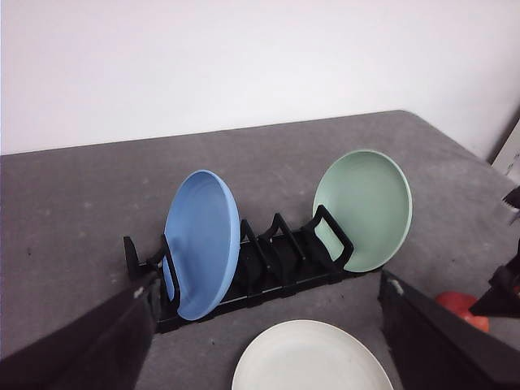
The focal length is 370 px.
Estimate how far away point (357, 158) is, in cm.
61.7
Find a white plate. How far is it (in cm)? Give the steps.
Pixel: (313, 357)
Edges: (242, 354), (372, 354)
Span in the image = 372 − 242 = 130 px
Real span ≈ 17.6 cm
Depth = focal length × real span / span in the image = 370 × 17.6 / 130 = 50.1 cm
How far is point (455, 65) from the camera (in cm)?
112.8
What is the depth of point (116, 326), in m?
0.091
